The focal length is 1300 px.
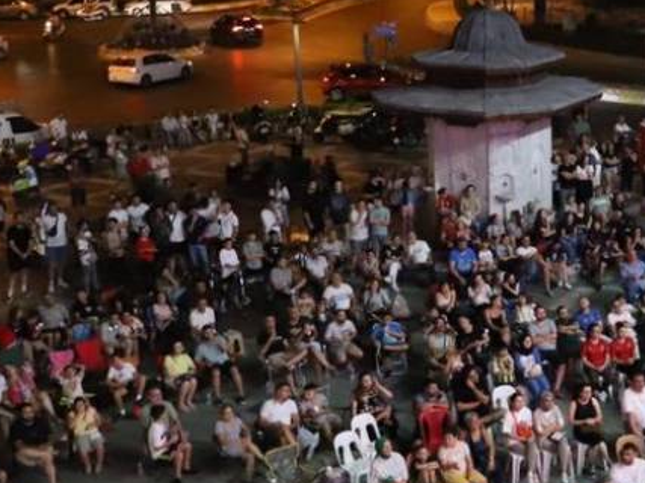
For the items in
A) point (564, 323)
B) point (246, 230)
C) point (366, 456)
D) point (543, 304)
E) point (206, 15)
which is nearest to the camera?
point (366, 456)

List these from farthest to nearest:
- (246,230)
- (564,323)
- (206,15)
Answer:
1. (206,15)
2. (246,230)
3. (564,323)

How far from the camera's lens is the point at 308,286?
20.3 meters

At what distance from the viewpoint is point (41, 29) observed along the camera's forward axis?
6105 cm

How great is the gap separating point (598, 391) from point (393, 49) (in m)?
38.9

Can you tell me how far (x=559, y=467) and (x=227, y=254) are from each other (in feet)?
25.5

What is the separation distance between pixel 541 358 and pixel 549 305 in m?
3.88

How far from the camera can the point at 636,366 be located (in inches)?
673

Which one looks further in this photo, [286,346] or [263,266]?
[263,266]

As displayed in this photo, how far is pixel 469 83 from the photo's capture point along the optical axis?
949 inches

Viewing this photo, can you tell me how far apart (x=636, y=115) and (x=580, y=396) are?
26381 mm

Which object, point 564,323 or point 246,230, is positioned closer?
point 564,323

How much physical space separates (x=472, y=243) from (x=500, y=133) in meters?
3.57

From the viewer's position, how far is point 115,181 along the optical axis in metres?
31.5

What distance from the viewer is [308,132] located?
118 ft

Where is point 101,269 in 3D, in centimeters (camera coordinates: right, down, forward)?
(-373, 47, 2287)

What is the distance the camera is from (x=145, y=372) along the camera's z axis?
62.3ft

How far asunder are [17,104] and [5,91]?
3060 millimetres

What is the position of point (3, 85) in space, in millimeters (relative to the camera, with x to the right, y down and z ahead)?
(-10874, -5405, 46277)

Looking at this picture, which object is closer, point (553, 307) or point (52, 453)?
point (52, 453)

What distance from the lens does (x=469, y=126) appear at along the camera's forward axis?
2388 centimetres

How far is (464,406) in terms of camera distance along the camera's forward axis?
15606 millimetres

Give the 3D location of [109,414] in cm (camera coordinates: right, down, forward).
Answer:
(-272, 223, 1731)
